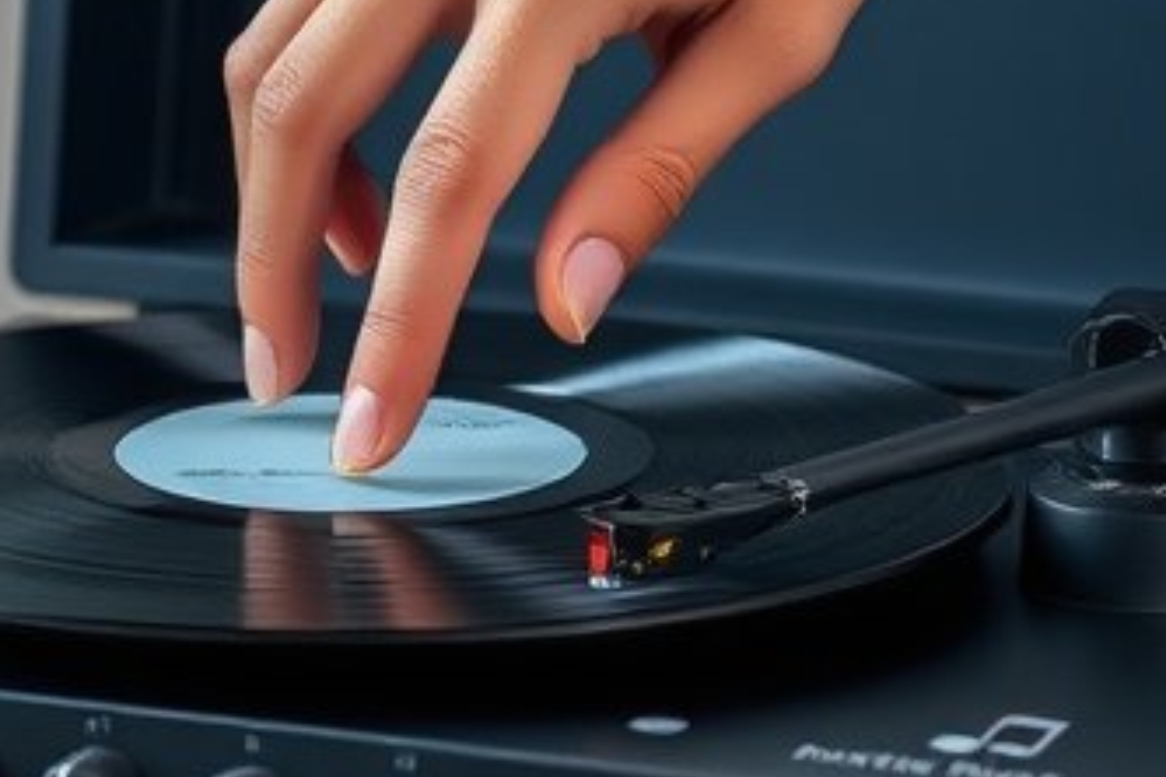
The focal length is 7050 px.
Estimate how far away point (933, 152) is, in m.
1.89
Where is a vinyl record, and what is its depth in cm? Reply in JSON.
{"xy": [260, 498], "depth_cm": 150.2}
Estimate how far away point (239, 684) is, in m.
1.42
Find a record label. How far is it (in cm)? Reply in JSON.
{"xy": [323, 491], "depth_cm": 150.7}
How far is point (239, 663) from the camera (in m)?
1.42
